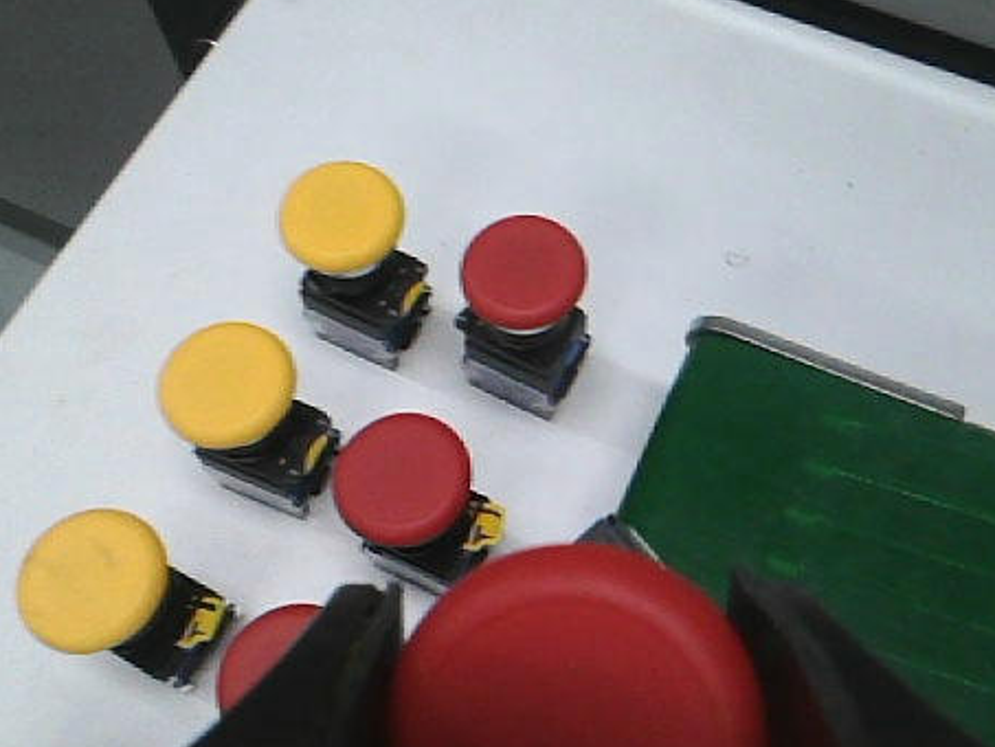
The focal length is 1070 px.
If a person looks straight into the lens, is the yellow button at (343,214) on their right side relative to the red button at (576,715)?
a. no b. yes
b
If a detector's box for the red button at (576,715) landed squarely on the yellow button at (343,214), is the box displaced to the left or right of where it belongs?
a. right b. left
b
